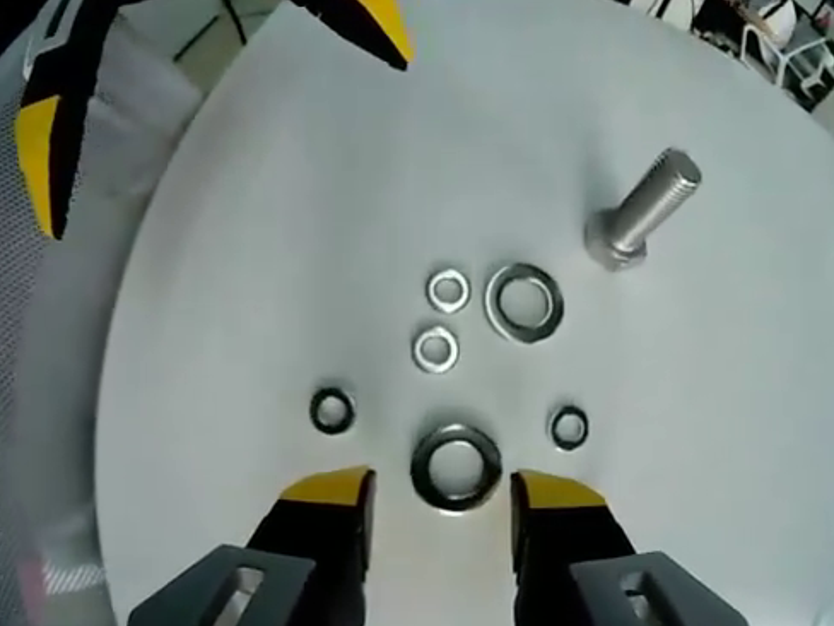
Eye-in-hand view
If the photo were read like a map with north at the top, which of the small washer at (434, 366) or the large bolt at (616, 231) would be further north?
the large bolt

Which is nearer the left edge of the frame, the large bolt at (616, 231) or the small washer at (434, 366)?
the small washer

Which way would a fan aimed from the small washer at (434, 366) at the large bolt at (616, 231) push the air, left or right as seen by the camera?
right

